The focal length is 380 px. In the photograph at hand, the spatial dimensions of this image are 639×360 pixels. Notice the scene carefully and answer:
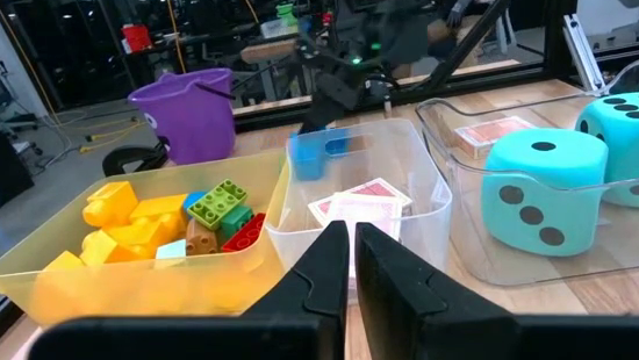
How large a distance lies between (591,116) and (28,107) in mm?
5404

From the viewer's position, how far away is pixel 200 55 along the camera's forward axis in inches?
169.61

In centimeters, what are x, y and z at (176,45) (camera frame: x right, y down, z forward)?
(-161.9, -151.4, 419.5)

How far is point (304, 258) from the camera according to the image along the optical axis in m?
0.080

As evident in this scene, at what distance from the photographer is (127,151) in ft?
2.131

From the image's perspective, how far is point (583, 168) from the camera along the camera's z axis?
27.1cm

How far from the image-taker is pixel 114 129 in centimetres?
406.9

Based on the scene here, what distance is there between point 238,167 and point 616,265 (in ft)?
1.233

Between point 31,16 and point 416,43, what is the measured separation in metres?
5.366

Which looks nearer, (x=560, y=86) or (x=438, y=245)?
(x=438, y=245)

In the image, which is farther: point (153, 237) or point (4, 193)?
point (4, 193)

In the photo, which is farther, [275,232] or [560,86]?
[560,86]

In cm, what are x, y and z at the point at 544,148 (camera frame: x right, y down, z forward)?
(18.0, -2.6, 30.0)

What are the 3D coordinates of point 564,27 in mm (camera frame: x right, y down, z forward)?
(424, -265, 643)

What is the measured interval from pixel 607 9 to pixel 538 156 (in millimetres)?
4221

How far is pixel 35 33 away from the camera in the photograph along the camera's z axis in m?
4.288

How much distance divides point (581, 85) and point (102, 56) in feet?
16.503

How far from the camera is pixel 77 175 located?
3331 mm

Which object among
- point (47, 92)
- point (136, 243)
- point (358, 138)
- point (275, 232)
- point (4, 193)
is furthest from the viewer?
point (47, 92)

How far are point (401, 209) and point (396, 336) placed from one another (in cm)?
28.5

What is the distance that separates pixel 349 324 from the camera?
28.6 centimetres

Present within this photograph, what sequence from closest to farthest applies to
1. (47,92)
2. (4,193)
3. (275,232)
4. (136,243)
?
(275,232) < (136,243) < (4,193) < (47,92)

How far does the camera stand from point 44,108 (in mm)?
4468
